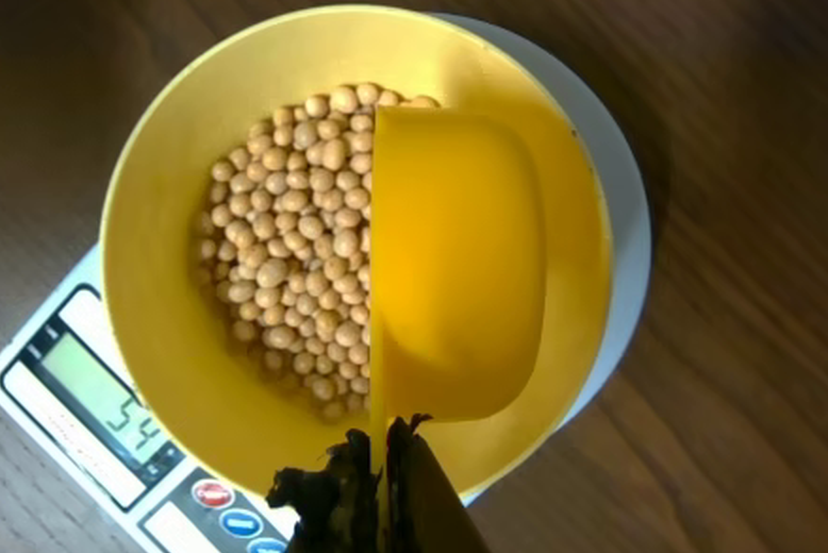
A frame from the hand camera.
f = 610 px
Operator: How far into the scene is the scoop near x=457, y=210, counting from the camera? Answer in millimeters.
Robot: 103 mm
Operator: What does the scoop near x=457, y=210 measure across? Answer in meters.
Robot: 0.031 m
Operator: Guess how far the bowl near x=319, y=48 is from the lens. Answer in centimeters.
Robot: 15.0 cm
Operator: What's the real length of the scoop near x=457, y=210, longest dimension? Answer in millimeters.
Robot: 56 mm
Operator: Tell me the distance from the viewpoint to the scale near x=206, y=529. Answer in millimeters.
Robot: 218 mm
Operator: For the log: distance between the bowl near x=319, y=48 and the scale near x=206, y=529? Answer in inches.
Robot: 6.6 in
